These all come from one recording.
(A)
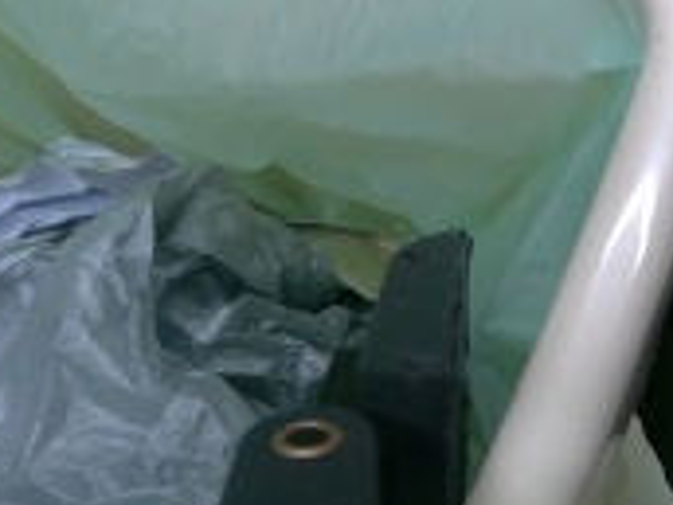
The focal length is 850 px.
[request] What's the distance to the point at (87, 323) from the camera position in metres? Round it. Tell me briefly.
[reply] I'd say 0.11 m.
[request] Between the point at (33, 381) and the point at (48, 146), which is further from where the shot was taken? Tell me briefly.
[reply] The point at (48, 146) lies farther out.
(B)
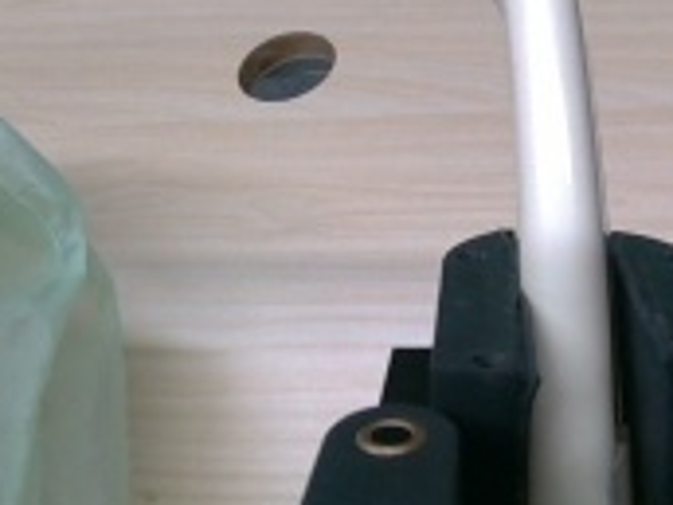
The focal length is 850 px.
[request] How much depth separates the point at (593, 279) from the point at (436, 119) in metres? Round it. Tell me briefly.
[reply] The point at (436, 119) is 0.29 m farther back.
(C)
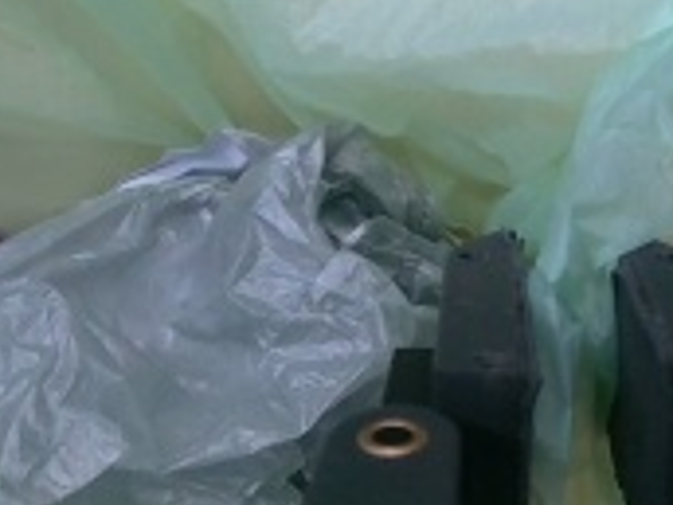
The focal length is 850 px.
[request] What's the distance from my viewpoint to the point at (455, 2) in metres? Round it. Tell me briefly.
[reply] Estimated at 0.15 m.
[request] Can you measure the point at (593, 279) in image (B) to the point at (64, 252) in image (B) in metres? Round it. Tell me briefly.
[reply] About 0.23 m apart.
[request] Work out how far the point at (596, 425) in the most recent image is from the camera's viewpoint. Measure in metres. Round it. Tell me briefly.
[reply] About 0.09 m.
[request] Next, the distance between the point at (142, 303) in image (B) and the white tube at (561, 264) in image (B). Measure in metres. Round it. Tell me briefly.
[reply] Around 0.30 m.
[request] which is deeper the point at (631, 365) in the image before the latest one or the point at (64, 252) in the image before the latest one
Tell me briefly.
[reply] The point at (64, 252) in the image before the latest one is further away.
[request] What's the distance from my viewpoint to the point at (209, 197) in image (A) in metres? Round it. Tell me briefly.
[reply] It's roughly 0.14 m from the lens.
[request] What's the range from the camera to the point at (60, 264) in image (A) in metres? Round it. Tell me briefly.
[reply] The camera is 0.12 m from the point at (60, 264) in image (A).
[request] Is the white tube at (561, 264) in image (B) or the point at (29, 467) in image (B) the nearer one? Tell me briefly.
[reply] It's the white tube at (561, 264) in image (B).
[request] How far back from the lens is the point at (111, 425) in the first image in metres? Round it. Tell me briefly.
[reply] It's about 0.11 m away.
